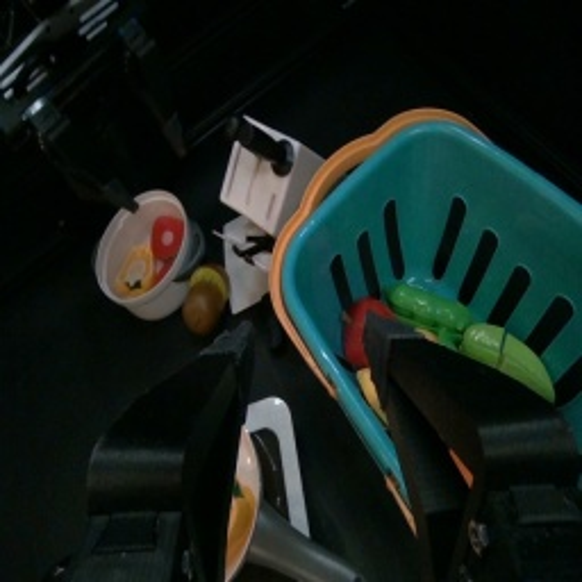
Input: Which is the far one, pixel (80,528) or pixel (23,414)?
Output: pixel (23,414)
Input: Which is the far one, pixel (60,535) or the teal basket at pixel (467,228)?
Output: pixel (60,535)
Input: Which is the far one, pixel (364,458) or pixel (105,319)?
Output: pixel (105,319)
Input: Which is the far one, pixel (519,373) or pixel (187,298)?
Output: pixel (187,298)
Input: Roughly how far is pixel (519,373) from the teal basket at pixel (467,228) in the actual scene? I need it in centimetres. Number only.
Output: 9.7
